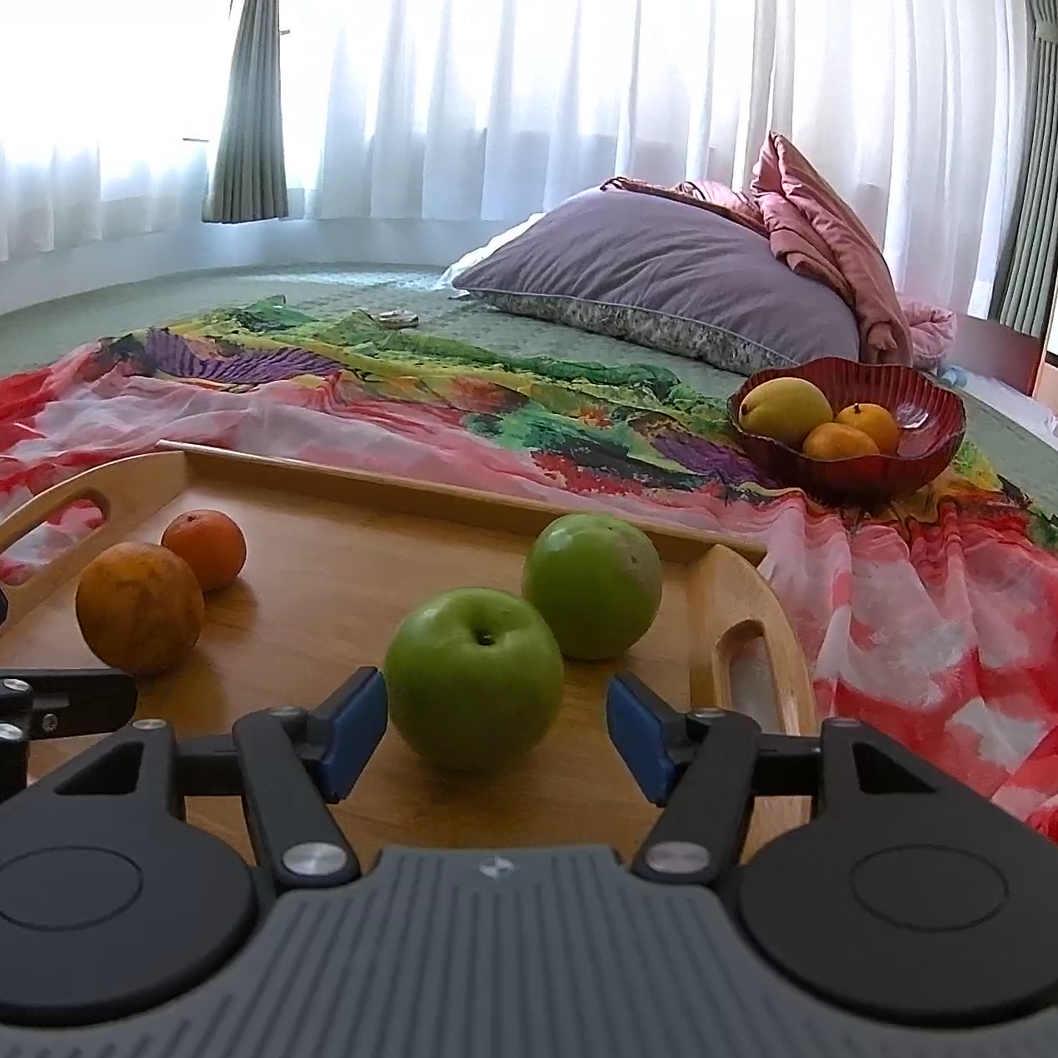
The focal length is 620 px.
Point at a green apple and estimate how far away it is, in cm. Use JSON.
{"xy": [471, 667], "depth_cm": 16.9}
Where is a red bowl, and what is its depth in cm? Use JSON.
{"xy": [930, 415], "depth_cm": 43.9}
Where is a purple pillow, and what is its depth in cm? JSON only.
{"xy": [656, 272], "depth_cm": 83.9}
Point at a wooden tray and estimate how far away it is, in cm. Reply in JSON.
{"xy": [346, 551], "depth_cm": 30.0}
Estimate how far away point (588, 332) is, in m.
0.912
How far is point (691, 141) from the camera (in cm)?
127.2
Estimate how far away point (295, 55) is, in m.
1.333
